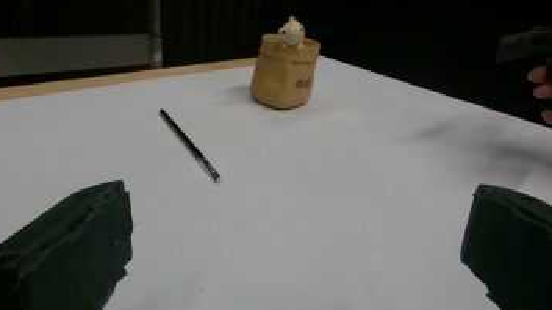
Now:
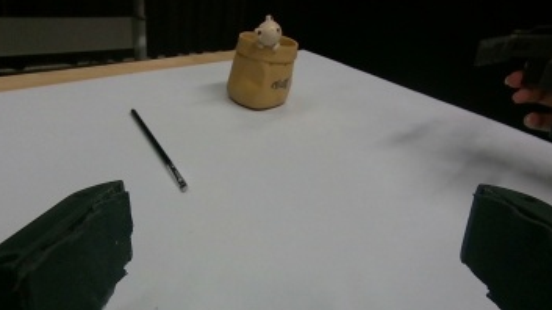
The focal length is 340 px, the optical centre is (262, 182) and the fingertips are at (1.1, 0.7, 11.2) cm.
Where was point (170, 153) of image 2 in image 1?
[201, 148]
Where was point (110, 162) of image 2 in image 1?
[142, 156]
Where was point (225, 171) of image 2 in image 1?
[255, 164]
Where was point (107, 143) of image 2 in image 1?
[138, 139]
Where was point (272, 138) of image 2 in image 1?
[298, 135]
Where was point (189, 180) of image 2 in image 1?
[222, 172]
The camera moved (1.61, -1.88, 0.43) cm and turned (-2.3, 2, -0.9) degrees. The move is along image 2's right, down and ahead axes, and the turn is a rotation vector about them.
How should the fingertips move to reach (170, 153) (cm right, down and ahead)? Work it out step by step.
Match in image 1: (201, 148)
Lens distortion: small
With the camera's turn undone = (201, 148) rotated by (2.3, -2, 0.9) degrees = (189, 133)
Disparity in y = 133 − 153 = -20 px
Pixels from centre = 133 − 182 = -49 px
Depth = (focal length × move down − pixels from centre × move ahead) / disparity = (340 × (-1.88) − (-49) × 0.43) / (-20) = (-639.2 − (-21.07)) / (-20) = -618.13 / (-20) = 30.9 cm
Right of the camera = (x − centre x) × depth / focal length = (170 − 262) × 30.9 / 340 = -8.4 cm
Down from the camera = (y − centre y) × depth / focal length = (153 − 182) × 30.9 / 340 = -2.6 cm
Offset = (right, down, depth) − fingertips = (-8.4, -2.6, 30.9) − (1.1, 0.7, 11.2) = (-9.5, -3.3, 19.7) cm
Would closing now pinch that exact spot? no
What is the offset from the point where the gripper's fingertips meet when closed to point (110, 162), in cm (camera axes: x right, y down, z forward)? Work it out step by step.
Match in image 1: (142, 156)
Lens distortion: small
With the camera's turn undone = (142, 156) rotated by (2.3, -2, 0.9) degrees = (129, 140)
Disparity in y = 140 − 162 = -22 px
Pixels from centre = 140 − 182 = -42 px
Depth = (focal length × move down − pixels from centre × move ahead) / disparity = (340 × (-1.88) − (-42) × 0.43) / (-22) = (-639.2 − (-18.06)) / (-22) = -621.14 / (-22) = 28.2 cm
Right of the camera = (x − centre x) × depth / focal length = (110 − 262) × 28.2 / 340 = -12.6 cm
Down from the camera = (y − centre y) × depth / focal length = (162 − 182) × 28.2 / 340 = -1.7 cm
Offset = (right, down, depth) − fingertips = (-12.6, -1.7, 28.2) − (1.1, 0.7, 11.2) = (-13.7, -2.4, 17.0) cm
Would closing now pinch that exact spot? no
